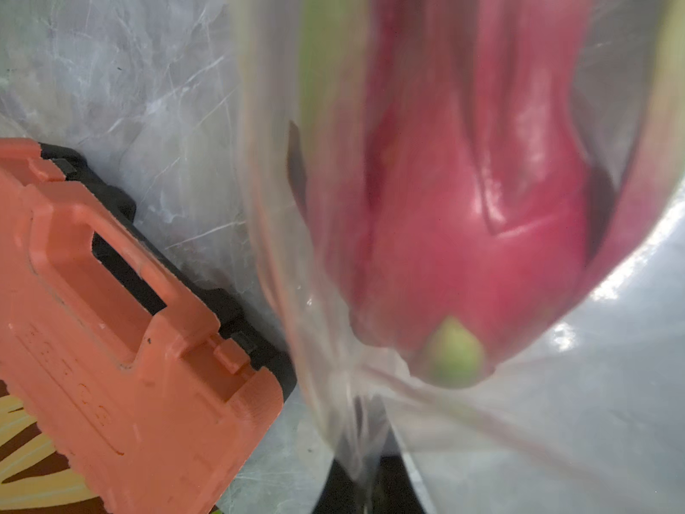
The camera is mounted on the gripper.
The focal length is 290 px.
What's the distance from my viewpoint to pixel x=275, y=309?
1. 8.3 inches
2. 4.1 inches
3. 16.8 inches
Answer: 1
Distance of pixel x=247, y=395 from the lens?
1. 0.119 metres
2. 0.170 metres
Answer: 2
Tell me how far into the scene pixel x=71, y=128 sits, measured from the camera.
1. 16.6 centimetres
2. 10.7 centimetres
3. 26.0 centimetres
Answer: 3
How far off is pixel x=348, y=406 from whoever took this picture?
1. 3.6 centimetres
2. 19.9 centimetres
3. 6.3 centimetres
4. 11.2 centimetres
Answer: 2
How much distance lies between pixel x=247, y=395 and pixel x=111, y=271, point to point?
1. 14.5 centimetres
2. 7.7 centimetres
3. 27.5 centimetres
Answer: 1
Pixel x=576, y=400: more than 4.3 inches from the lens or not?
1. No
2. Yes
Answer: 2
